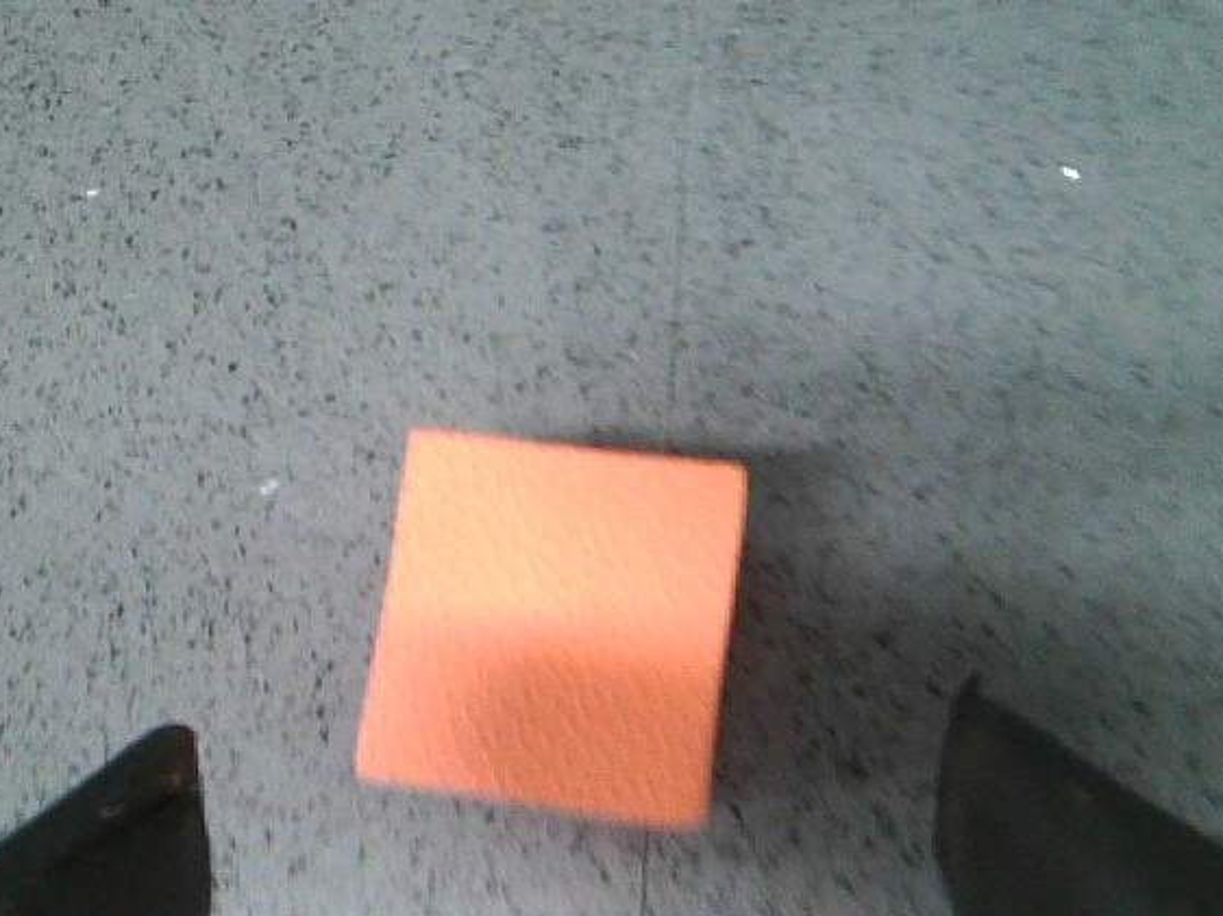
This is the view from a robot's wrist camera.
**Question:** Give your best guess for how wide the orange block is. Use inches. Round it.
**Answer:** 2 inches

